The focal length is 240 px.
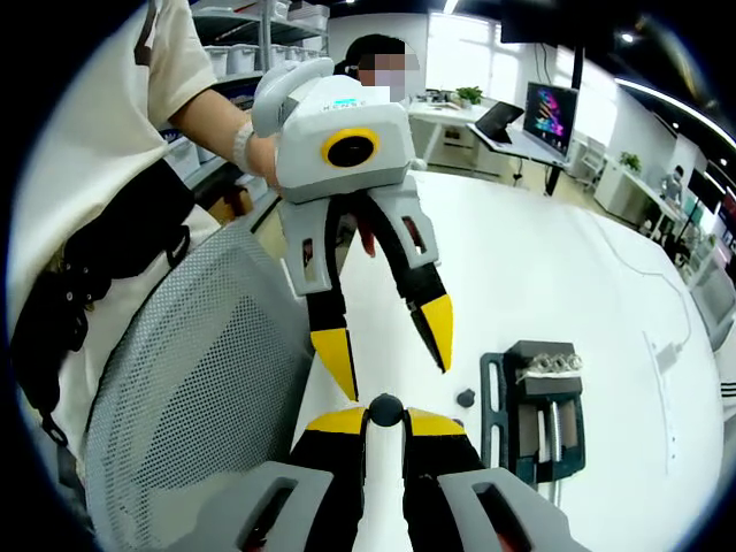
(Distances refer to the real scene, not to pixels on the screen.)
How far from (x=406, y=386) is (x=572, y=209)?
27.51 inches

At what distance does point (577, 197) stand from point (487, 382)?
3.771 m

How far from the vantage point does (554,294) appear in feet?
1.032

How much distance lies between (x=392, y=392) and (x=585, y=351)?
0.282 m

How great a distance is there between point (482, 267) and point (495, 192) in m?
0.310

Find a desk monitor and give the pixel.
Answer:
(553, 109)

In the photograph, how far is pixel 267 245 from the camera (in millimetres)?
1661

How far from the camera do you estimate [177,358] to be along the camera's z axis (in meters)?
0.152

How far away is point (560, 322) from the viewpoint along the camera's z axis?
0.282 metres

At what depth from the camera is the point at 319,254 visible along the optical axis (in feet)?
0.456

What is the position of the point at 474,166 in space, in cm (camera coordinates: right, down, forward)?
(123.8, -165.2, 271.6)

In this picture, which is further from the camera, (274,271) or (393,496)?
(274,271)

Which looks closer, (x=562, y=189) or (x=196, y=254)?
(x=196, y=254)

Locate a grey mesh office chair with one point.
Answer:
[194,378]

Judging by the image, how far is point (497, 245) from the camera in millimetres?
387

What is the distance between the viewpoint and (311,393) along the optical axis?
0.230m

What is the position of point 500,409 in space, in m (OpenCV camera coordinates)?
(0.126, 0.122, 0.210)

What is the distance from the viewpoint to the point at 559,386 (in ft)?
0.590

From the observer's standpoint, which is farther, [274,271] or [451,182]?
[451,182]
